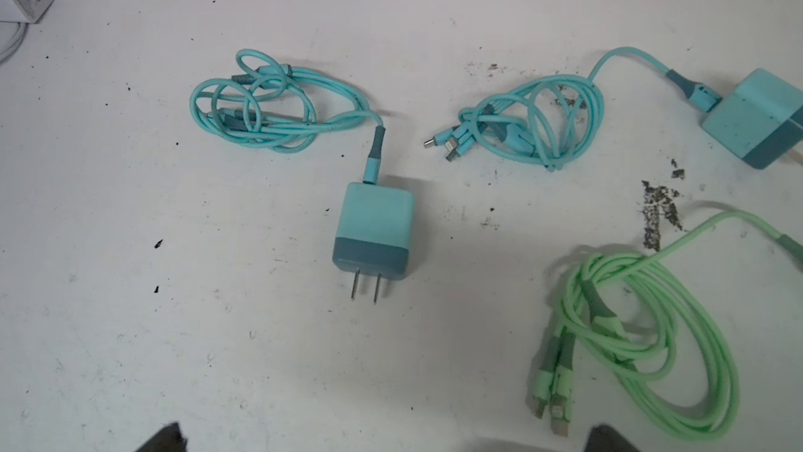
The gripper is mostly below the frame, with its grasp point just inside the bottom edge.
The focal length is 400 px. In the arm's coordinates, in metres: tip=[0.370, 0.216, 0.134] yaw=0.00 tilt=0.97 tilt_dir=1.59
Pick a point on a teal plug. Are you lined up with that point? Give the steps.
Teal plug: at (375, 226)
Spot straight below the gripper: (391, 450)
Offset right in the picture ≈ -0.010 m
Offset up in the picture ≈ 0.102 m
Picture right, in the arm's axes = (cos(yaw), sin(yaw)) = (cos(0.00), sin(0.00)) = (1.000, 0.000)
Picture up, in the arm's axes = (-sin(yaw), cos(yaw)) = (0.000, 1.000)
Move = offset right × picture right + offset up × picture up = -0.010 × (1.000, 0.000) + 0.102 × (0.000, 1.000) = (-0.010, 0.102) m
Target = tip + move = (0.370, 0.216) + (-0.010, 0.102) = (0.360, 0.318) m
Distance to move = √((-0.010)² + 0.102²) = 0.102 m
Lined up (within 0.02 m)? 0.102 ≥ 0.02, so no
